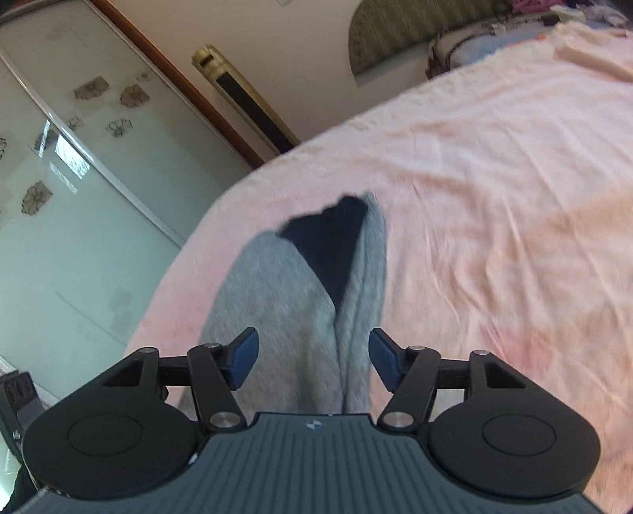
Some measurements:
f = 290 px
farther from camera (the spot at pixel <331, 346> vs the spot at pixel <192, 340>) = The spot at pixel <192, 340>.
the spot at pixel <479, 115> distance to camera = 314 mm.
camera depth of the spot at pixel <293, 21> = 991 mm.
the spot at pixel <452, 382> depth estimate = 80 mm.
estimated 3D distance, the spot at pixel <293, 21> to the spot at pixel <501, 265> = 1383 mm.
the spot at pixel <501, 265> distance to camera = 185 mm.
